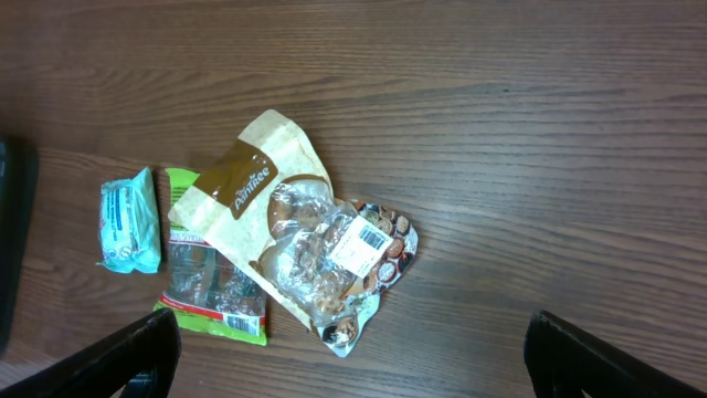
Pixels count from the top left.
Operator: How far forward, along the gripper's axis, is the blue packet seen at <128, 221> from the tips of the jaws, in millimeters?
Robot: Still 294 millimeters.
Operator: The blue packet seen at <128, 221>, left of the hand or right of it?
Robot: Left, I think.
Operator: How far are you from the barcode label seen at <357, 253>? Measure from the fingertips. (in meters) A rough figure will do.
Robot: My estimate: 0.24 meters.
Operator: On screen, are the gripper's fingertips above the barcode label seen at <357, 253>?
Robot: No.
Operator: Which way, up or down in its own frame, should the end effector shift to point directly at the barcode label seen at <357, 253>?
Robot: Move down.
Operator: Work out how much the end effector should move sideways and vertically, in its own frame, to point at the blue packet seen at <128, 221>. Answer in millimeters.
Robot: Shift 262 millimeters left and 128 millimeters down.
